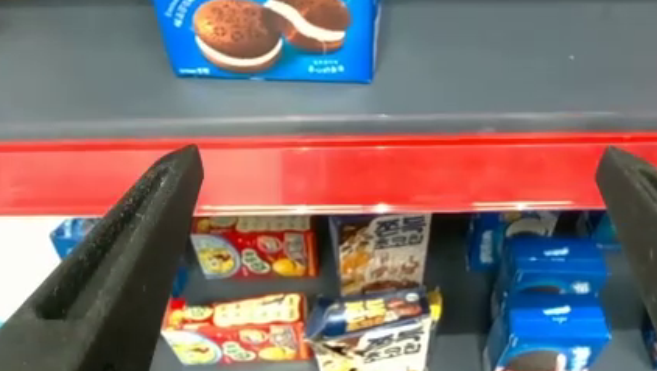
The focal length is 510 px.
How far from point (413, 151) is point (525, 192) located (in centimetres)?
6.2

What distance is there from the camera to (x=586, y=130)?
0.245 metres

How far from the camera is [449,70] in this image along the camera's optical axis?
0.898 feet

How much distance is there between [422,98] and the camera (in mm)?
257

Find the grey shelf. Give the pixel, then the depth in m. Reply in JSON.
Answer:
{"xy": [564, 61], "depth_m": 0.279}

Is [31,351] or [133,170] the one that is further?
[133,170]

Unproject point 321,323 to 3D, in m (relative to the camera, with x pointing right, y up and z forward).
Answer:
(-0.005, -0.120, 0.444)

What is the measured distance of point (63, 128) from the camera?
0.806 ft

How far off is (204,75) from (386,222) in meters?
0.272

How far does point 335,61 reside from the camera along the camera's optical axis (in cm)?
25.7

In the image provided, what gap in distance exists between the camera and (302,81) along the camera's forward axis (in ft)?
0.877

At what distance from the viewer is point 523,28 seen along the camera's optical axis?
301 mm

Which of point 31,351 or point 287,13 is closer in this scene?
point 31,351

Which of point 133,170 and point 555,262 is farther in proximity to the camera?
point 555,262

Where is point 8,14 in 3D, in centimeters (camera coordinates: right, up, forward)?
(-19.2, 10.2, 31.6)

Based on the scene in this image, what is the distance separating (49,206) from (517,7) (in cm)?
29.3

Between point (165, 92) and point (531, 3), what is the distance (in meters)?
0.231

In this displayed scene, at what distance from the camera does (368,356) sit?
460 millimetres
